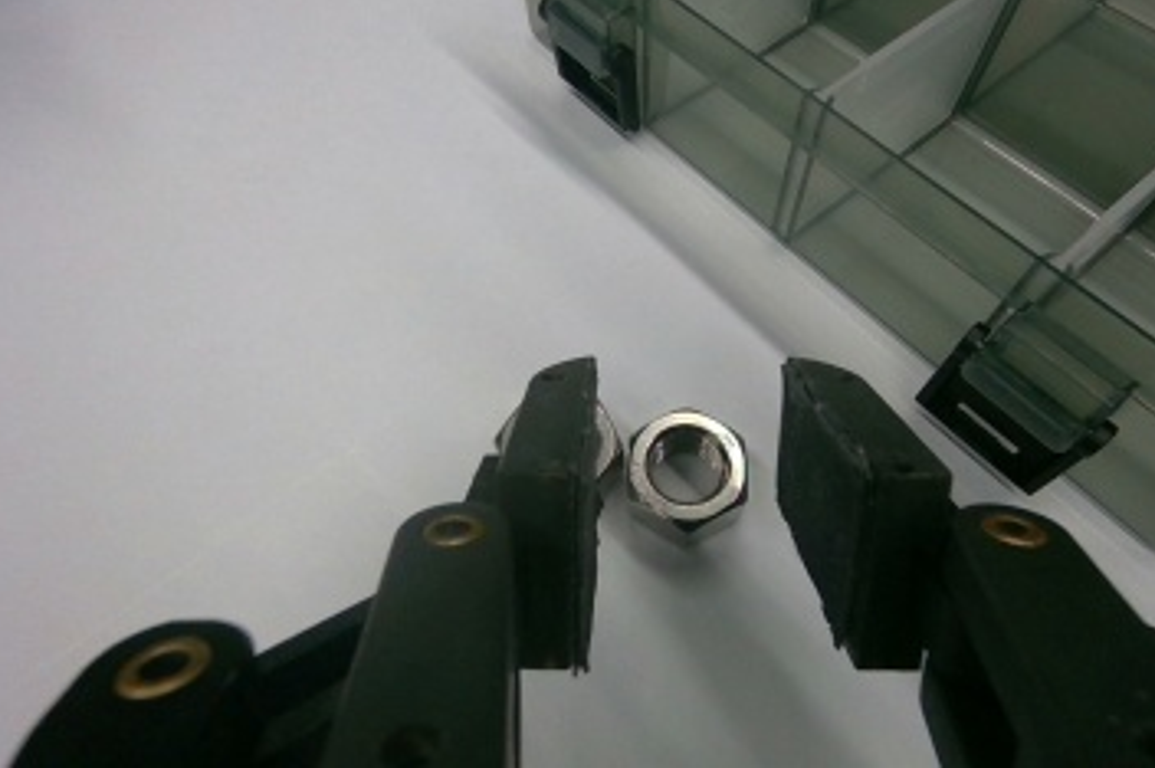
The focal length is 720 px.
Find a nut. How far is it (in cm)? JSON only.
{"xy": [684, 470], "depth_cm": 13.6}
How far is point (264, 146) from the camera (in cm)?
17.9
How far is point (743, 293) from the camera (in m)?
0.157
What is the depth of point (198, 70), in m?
0.193
